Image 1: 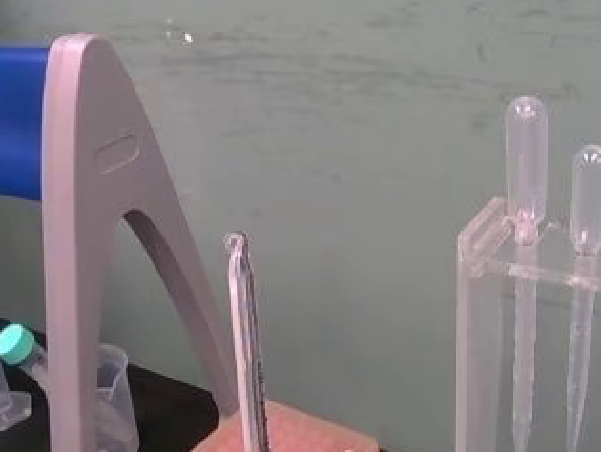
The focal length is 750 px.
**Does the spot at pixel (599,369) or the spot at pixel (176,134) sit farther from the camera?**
The spot at pixel (176,134)

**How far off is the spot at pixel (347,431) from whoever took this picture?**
40.4 centimetres

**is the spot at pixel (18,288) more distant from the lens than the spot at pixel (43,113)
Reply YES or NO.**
YES

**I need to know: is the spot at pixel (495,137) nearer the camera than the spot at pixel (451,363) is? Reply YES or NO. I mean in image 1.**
YES

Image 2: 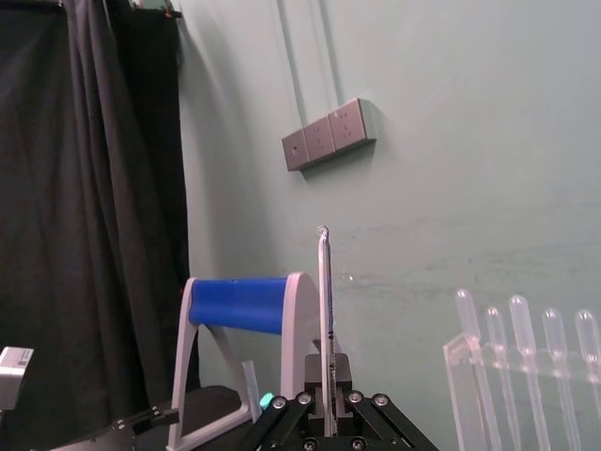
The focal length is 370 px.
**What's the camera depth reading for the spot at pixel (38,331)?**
108.0 centimetres

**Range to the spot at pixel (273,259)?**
111.6 centimetres

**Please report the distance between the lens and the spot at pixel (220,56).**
118.9 centimetres

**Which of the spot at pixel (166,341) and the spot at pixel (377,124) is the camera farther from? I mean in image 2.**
The spot at pixel (166,341)

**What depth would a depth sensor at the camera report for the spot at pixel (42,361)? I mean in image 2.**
107.8 centimetres

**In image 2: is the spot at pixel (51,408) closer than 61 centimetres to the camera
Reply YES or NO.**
NO

